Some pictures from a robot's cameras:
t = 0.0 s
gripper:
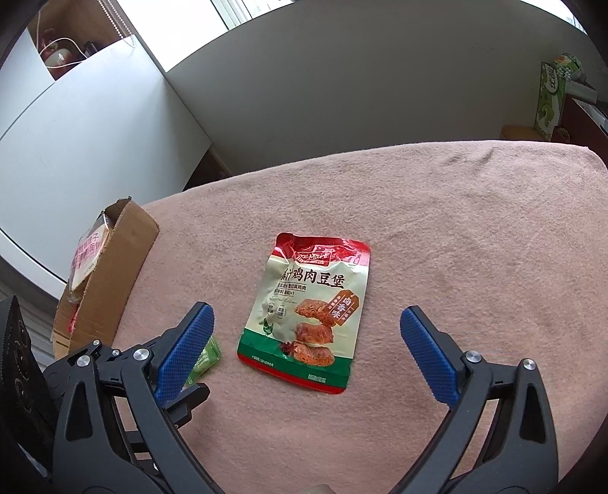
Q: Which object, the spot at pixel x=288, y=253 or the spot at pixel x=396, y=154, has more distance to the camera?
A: The spot at pixel x=396, y=154 is further.
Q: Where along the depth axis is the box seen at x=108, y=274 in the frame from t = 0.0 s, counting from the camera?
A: It's roughly 20.1 cm from the lens.
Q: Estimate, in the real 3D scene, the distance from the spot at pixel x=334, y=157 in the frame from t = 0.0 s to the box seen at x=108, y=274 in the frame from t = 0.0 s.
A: approx 28.6 cm
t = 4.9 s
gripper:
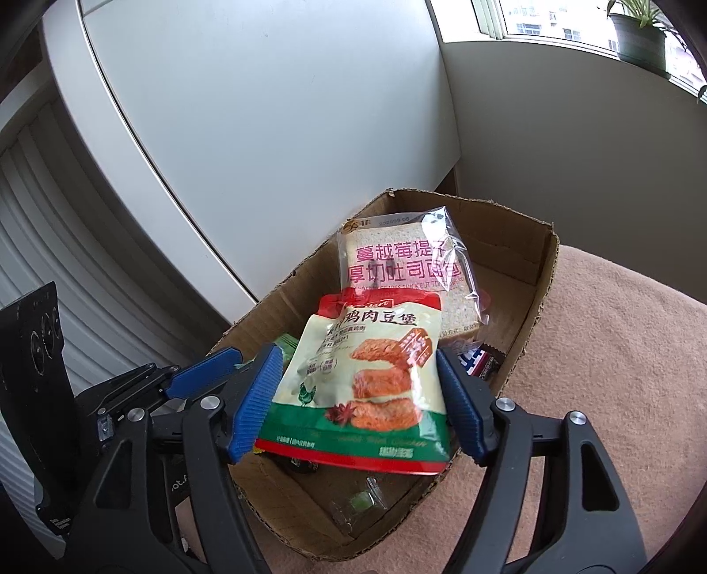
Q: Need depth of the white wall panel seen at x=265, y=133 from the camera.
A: Around 24.1 cm.
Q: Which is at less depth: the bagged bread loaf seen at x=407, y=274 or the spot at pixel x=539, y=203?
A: The bagged bread loaf seen at x=407, y=274 is nearer.
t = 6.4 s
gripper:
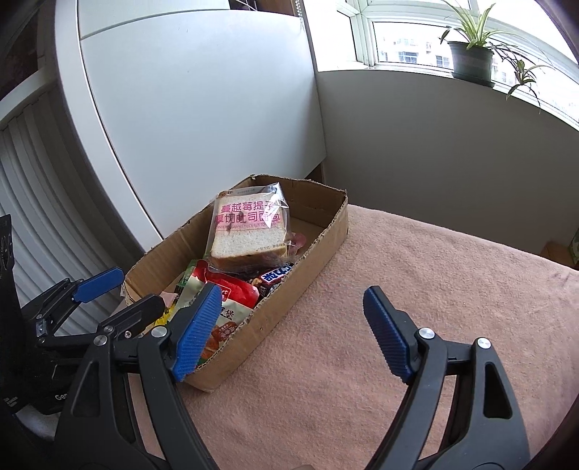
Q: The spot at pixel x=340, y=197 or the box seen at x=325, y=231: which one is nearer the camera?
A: Should be the box seen at x=325, y=231.
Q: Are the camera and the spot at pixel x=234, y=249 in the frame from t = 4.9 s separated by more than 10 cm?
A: yes
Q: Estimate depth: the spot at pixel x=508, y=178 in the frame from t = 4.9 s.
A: That's 57.9 cm.
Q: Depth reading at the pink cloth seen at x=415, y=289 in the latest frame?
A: Looks like 20.5 cm.
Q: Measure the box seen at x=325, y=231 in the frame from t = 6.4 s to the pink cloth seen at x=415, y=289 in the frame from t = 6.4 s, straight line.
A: It comes to 11.9 cm.
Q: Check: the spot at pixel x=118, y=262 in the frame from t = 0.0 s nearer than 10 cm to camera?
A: no
